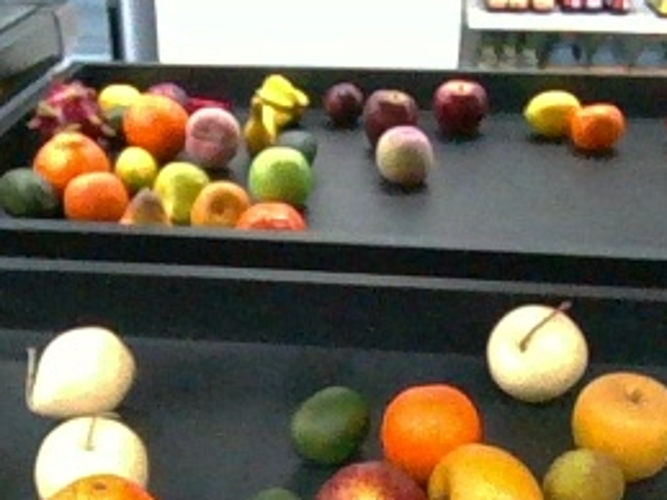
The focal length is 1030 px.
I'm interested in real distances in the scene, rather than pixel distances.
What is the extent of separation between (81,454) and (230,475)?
0.432 feet

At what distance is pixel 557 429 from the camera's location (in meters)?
0.890

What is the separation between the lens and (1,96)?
62.24 inches

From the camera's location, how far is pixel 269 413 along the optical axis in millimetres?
898

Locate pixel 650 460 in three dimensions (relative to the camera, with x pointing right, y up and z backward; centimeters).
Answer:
(24.9, -16.5, -79.7)

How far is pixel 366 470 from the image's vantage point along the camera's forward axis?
0.715 metres

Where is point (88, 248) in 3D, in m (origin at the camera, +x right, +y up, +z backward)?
(-0.272, 0.000, -1.148)

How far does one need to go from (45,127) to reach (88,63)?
10.78 inches

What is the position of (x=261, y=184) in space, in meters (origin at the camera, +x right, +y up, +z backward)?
(-0.094, 0.082, -1.356)

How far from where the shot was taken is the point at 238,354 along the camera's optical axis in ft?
3.267

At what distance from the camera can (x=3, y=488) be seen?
31.18 inches

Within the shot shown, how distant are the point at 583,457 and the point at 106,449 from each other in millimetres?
358

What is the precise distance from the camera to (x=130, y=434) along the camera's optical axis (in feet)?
2.507

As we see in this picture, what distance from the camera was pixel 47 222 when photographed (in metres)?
1.162

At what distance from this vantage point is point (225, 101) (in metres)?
1.752
